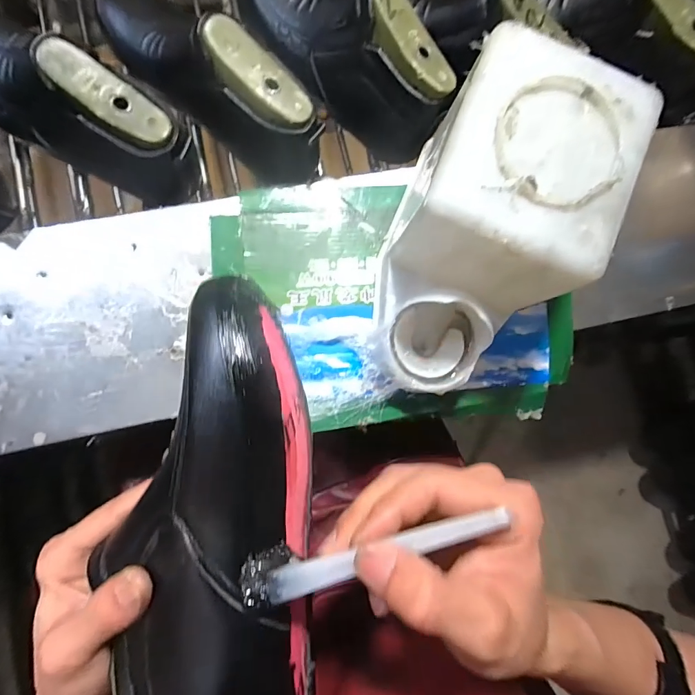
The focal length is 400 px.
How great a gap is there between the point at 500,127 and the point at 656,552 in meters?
1.525

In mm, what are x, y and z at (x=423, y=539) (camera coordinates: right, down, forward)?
(35, 89, 182)

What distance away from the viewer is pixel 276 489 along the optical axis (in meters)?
0.228

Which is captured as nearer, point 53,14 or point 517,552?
point 517,552

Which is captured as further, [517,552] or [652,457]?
[652,457]

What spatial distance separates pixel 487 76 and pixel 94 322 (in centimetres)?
40.1

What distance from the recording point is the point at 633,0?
1.338 feet

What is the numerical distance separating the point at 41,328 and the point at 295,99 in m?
0.332

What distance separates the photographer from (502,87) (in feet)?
0.849

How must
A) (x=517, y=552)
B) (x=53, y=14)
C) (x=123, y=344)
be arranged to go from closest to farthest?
(x=517, y=552) → (x=123, y=344) → (x=53, y=14)

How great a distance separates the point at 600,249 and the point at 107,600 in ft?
1.184

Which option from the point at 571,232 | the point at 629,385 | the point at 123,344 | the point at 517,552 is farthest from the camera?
the point at 629,385

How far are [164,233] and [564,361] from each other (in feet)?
1.461

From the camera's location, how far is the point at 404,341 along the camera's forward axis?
0.372 meters

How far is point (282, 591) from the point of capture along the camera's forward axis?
0.644 feet

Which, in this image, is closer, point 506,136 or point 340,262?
point 506,136

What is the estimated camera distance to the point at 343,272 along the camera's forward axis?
410 mm

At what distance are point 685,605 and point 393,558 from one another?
1.632 meters

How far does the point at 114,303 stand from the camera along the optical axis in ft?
1.300

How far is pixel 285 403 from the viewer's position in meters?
0.240

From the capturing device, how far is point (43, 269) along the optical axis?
0.397 meters

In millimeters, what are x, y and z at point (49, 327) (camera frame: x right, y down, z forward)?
(-296, -20, 393)

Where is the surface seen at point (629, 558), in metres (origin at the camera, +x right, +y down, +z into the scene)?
(0.901, 0.674, 1.264)
